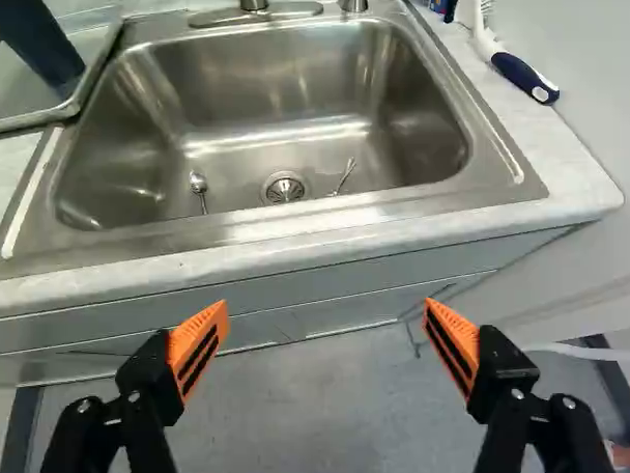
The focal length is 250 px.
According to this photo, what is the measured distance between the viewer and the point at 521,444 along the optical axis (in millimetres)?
80

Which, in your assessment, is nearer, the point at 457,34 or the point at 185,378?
the point at 185,378

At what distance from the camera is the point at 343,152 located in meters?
0.600

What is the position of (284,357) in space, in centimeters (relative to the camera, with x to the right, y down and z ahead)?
(-12.2, 48.5, 97.7)

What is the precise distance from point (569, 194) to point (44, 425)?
65.30 inches

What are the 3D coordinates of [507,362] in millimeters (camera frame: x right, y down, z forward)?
(86, 57, 105)

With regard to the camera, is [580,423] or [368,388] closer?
[580,423]

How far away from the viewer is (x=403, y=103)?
48.8cm

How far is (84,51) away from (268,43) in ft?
1.079

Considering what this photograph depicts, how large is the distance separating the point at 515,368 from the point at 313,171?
1.742 ft

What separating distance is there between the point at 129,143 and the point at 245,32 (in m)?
0.288

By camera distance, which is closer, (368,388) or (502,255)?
(502,255)

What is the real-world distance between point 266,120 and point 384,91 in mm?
276

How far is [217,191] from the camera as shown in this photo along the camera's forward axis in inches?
22.00

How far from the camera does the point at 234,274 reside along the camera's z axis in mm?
259

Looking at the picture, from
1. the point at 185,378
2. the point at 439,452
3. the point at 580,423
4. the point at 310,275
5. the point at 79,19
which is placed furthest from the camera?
the point at 439,452

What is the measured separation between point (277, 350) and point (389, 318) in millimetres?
465

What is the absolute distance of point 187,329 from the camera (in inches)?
5.53

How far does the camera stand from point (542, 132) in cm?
31.9

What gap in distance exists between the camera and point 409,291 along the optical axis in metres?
0.488

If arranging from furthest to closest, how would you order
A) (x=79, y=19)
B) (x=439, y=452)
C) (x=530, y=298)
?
(x=439, y=452), (x=79, y=19), (x=530, y=298)

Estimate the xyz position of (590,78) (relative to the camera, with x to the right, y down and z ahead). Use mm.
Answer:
(340, -196, 291)

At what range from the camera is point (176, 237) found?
265mm
